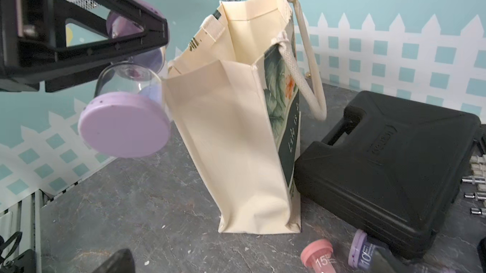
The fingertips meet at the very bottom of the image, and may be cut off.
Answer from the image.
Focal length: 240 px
The alignment correction needed for the cream canvas bag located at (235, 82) in the gripper frame is 2.0 centimeters to the left and 1.9 centimeters up.
From the end effector fingertips to the black case located at (385, 178) it is 28.7 centimeters.
For the fingertips to be even with the cream canvas bag, the arm must advance 17.9 centimeters.
